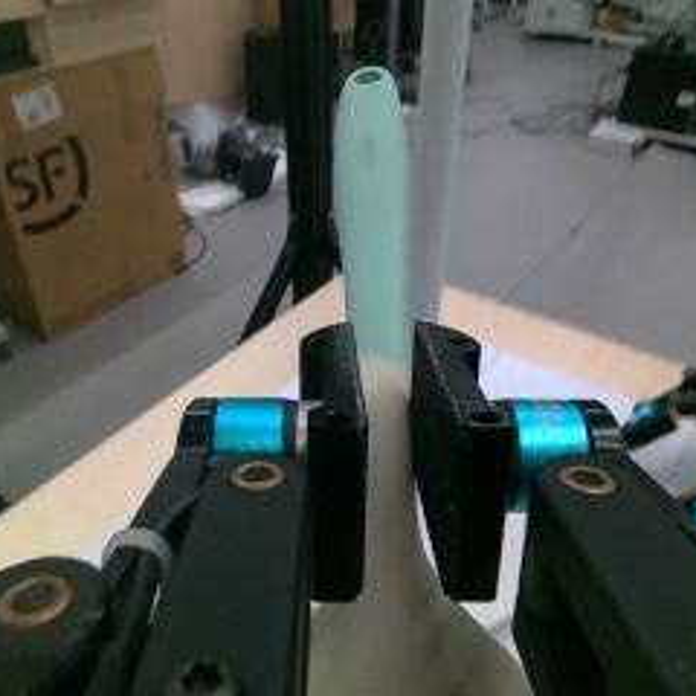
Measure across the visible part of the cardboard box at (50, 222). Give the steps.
Real size ≈ 64.3 cm
Endpoints: (21, 73), (71, 326)
Size in the image = √((71 − 21)² + (326 − 73)²) = 258 px
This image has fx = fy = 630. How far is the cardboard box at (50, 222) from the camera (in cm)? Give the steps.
Depth = focal length × real size / size in the image = 630 × 64.3 / 258 = 157.0 cm
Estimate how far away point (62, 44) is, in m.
2.484
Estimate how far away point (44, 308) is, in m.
1.637
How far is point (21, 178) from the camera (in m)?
1.460
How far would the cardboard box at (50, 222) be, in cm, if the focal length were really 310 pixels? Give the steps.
Depth = focal length × real size / size in the image = 310 × 64.3 / 258 = 77.3 cm
